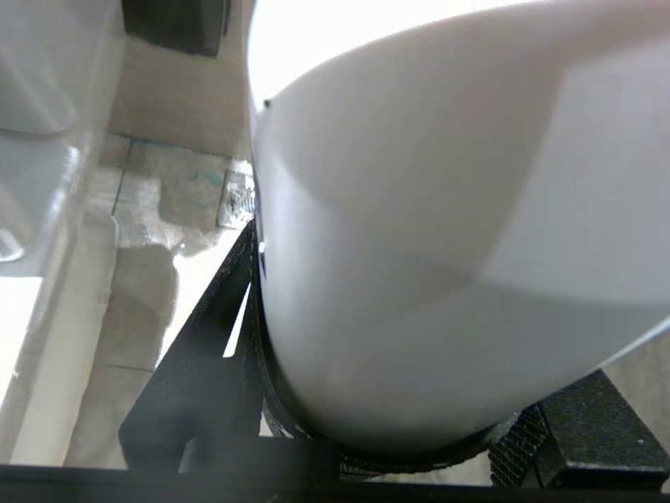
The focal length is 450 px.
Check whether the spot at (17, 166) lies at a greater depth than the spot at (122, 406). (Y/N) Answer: N.
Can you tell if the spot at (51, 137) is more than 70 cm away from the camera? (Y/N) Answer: N.
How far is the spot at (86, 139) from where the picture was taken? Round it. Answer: 31 cm.
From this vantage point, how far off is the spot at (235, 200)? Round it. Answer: 83 cm.
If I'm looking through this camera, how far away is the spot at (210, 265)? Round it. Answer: 76 cm.
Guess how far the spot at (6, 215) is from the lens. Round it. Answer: 24 cm.
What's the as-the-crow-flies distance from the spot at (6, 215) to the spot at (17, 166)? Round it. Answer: 5 cm.
